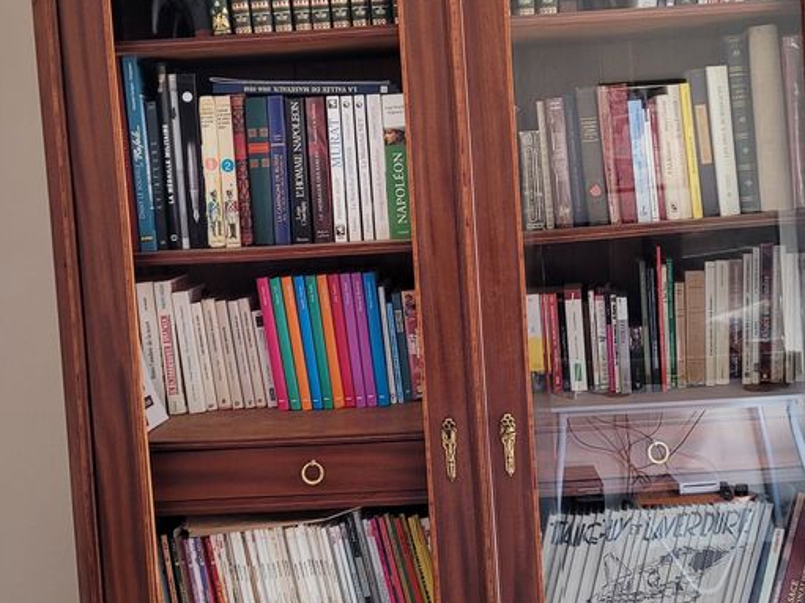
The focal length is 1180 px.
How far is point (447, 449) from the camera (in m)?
1.818
